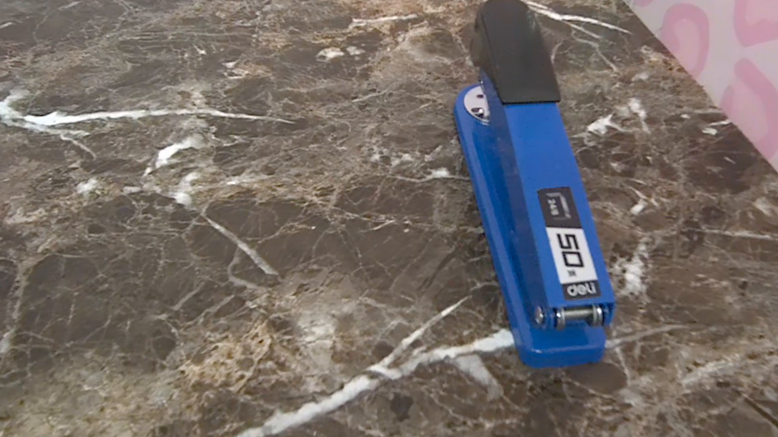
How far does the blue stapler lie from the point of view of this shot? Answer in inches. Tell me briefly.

Looking through the camera, the blue stapler is about 7.8 inches away.

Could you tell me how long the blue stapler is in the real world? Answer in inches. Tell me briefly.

Based on the photo, the length of the blue stapler is estimated at 5.7 inches.

